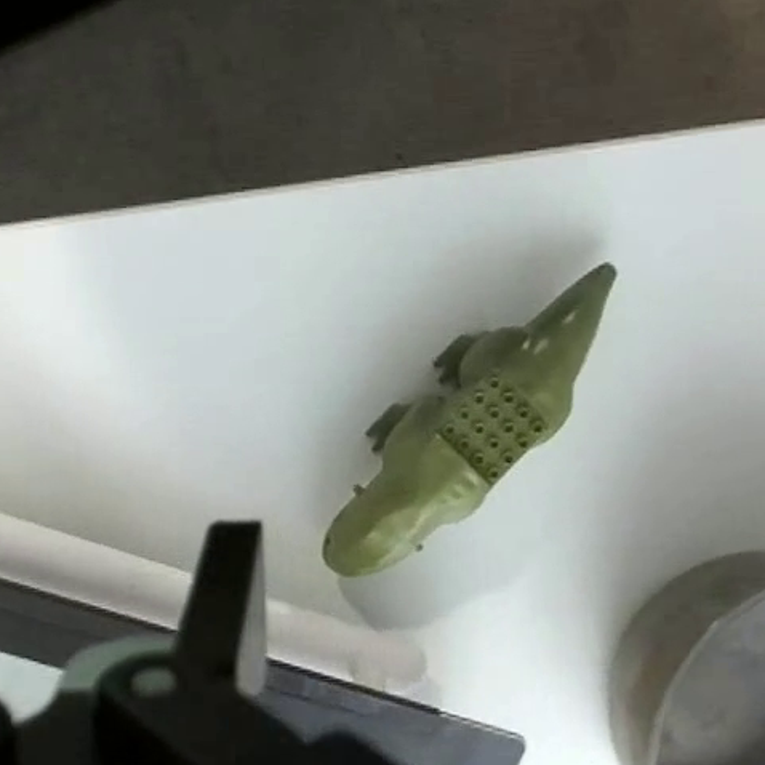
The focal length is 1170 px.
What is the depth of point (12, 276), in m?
0.46
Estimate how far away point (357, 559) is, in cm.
45.6
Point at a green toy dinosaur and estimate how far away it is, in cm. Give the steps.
Position in the image: (453, 440)
Edges: (327, 564), (615, 275)
Apparent span = sqrt((615 - 327)**2 + (564 - 275)**2) = 408 px
Actual span ~ 16.4 cm
Distance = focal length * actual span / apparent span = 1170 * 16.4 / 408 = 47.0 cm
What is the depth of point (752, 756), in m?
0.53
